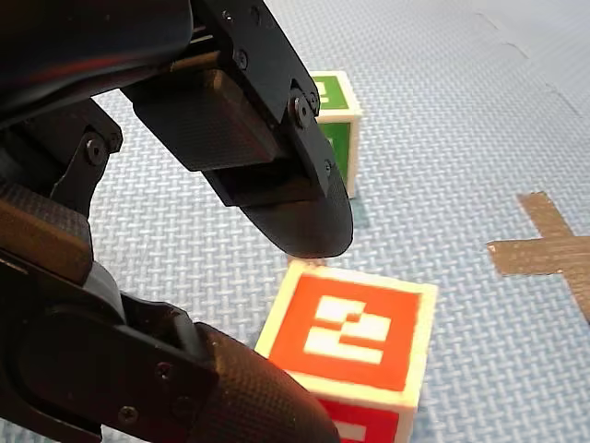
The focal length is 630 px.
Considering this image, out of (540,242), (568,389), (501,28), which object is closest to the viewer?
(568,389)

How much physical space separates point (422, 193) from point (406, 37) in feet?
0.50

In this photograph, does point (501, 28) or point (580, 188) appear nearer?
point (580, 188)

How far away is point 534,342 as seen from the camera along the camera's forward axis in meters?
0.16

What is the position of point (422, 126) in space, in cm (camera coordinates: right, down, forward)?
(7.2, -5.2, 24.6)

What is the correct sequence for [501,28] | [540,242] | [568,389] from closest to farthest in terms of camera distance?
[568,389] < [540,242] < [501,28]

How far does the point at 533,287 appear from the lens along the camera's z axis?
0.17 metres

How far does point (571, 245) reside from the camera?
0.18 meters

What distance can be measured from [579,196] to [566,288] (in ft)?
0.18

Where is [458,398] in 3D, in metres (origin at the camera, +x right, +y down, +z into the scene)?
(0.054, 0.038, 0.149)

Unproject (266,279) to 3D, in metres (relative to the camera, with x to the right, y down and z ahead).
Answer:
(0.005, 0.008, 0.182)

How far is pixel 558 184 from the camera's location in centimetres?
21.2

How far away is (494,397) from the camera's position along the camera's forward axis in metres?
0.15

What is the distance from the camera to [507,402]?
0.14 meters

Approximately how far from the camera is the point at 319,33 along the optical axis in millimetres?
327

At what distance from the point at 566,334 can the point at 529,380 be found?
0.072 feet

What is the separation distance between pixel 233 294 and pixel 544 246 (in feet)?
0.34

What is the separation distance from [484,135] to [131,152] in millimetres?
146

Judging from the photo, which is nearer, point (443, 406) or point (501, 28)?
point (443, 406)

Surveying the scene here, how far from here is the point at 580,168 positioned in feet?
0.72

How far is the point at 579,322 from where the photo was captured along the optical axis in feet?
0.52

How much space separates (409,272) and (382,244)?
1.5 cm

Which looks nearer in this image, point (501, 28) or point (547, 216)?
point (547, 216)
